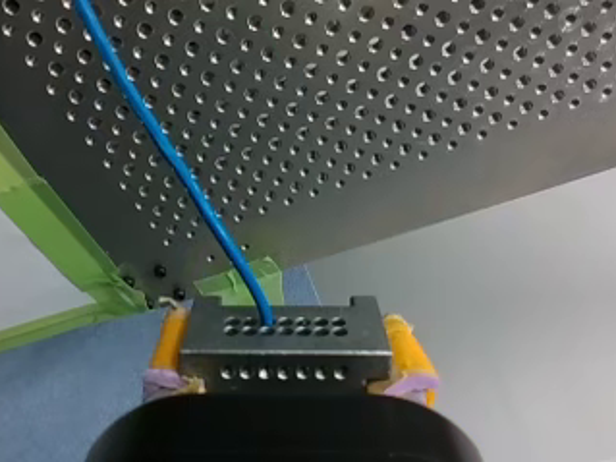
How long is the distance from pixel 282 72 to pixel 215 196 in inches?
4.19

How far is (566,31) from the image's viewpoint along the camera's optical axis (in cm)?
35.9

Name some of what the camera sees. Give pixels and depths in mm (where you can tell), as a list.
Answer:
- perforated table (406, 115): 387 mm
- connector (282, 333)

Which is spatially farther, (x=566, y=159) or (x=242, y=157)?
(x=566, y=159)

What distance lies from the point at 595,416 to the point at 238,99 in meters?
0.65

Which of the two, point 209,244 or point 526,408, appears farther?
point 526,408

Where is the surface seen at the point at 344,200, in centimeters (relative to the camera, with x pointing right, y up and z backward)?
(2.7, 2.3, -43.1)

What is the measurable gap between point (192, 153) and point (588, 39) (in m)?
0.26

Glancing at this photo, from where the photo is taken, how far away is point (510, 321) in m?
0.80

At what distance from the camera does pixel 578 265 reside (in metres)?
0.81

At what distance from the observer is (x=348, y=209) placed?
0.44 meters

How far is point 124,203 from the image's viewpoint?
1.364ft

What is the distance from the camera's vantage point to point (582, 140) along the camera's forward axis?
16.30 inches

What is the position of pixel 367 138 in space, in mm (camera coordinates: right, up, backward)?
(41, 63, -401)

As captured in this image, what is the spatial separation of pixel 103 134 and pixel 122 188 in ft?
0.15

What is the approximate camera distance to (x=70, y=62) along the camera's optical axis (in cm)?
34.1

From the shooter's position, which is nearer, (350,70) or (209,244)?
(350,70)

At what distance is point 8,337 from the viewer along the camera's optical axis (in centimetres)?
51.5
